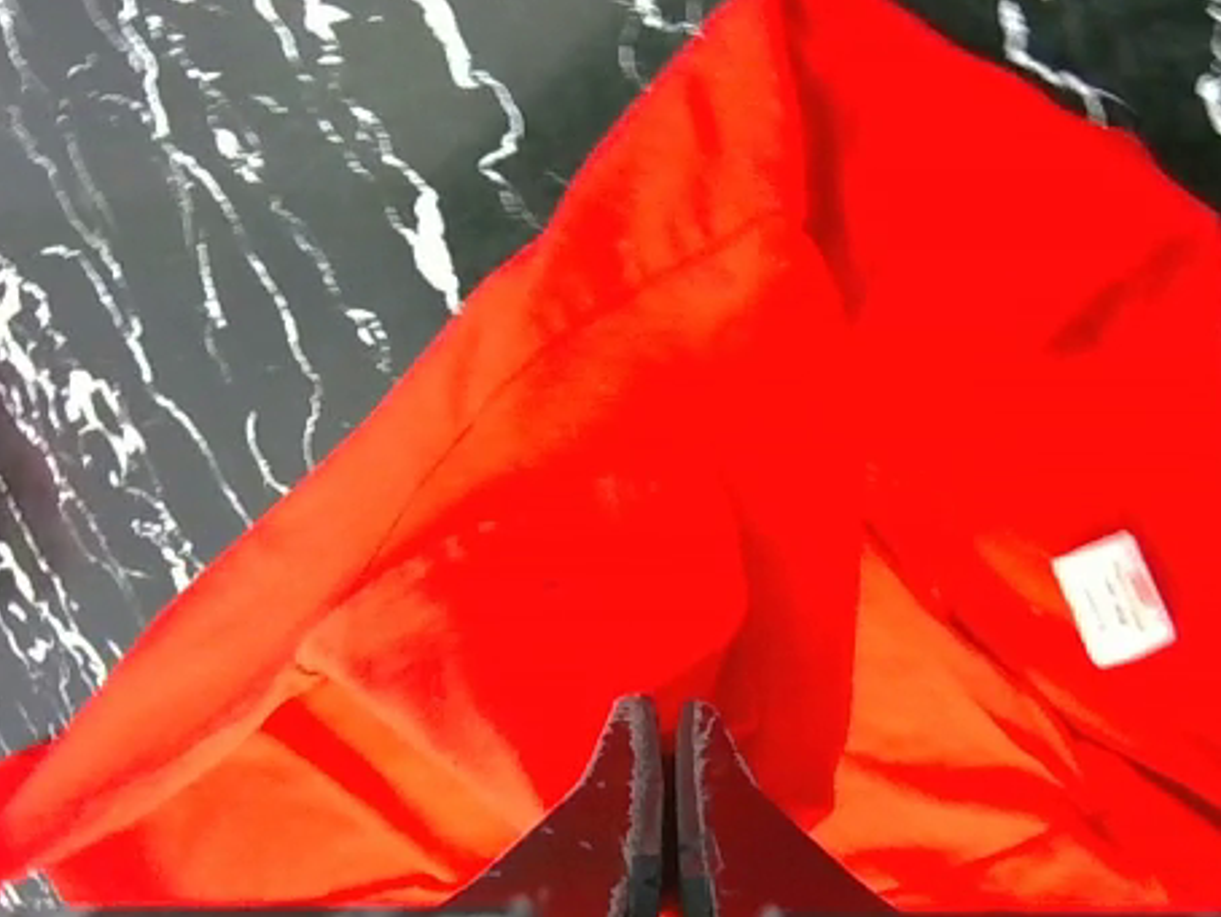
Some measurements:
How far does the label extend at its longest? A rough figure will do.
3 centimetres
What does the label measure across?
[A] 2 centimetres
[B] 3 centimetres
A
Range to the label?
[A] 24 centimetres
[B] 38 centimetres
A
Give an estimate of the distance between the red cloth at pixel <861, 337> and the label at pixel <1106, 579>.
[A] 2 centimetres
[B] 3 centimetres
[C] 8 centimetres
[D] 5 centimetres
C
Distance of the red cloth from the lens?
[A] 53 centimetres
[B] 25 centimetres
[C] 5 centimetres
[D] 11 centimetres
B
